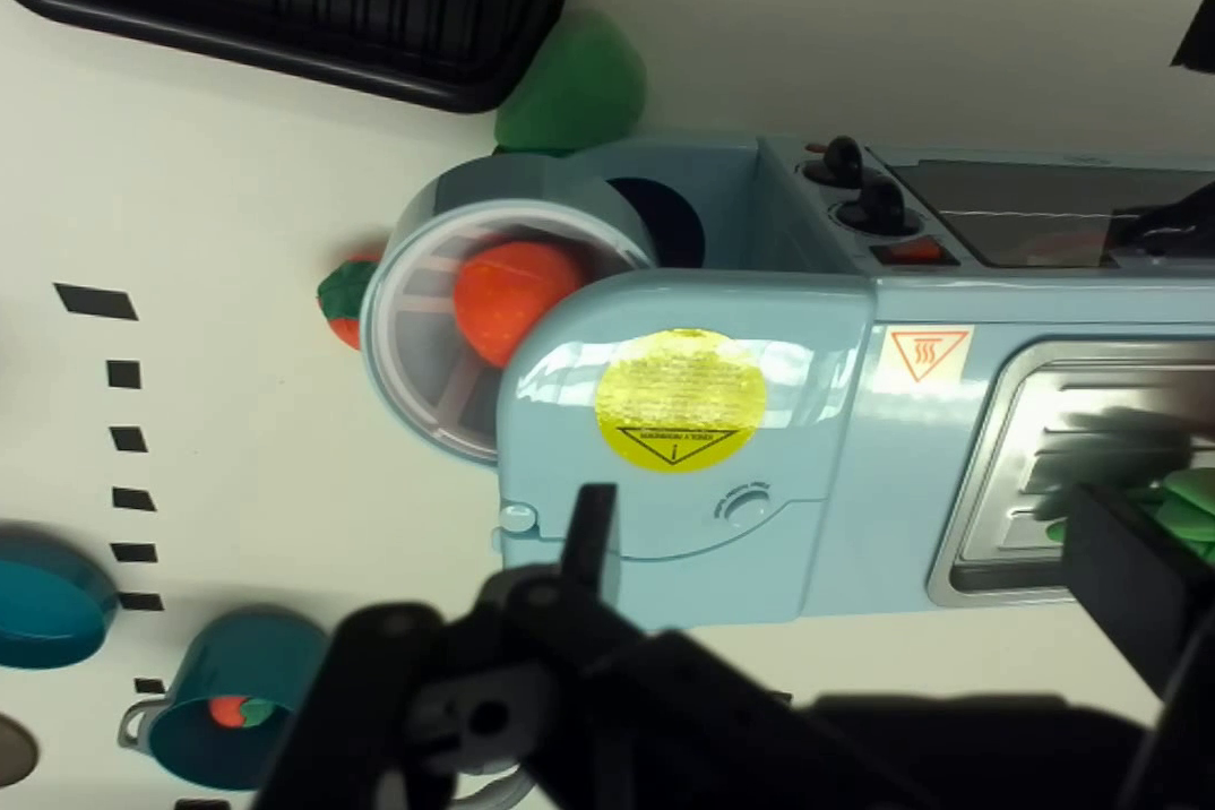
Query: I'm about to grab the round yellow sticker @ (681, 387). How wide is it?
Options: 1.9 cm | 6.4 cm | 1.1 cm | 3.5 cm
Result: 6.4 cm
